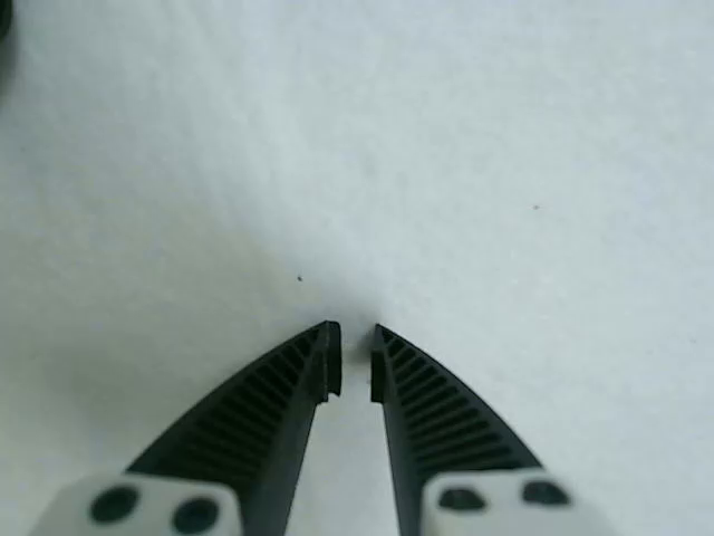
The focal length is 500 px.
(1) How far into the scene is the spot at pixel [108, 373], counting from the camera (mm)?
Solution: 124 mm from the camera.
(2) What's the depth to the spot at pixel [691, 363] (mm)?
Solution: Somewhere near 135 mm.
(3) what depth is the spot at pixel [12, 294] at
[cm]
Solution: 11.6 cm, roughly.
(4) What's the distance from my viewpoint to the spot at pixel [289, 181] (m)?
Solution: Roughly 0.114 m.
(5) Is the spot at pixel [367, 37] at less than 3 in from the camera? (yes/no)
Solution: No.
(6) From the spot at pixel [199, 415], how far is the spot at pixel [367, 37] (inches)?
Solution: Around 3.2 in, point to point.
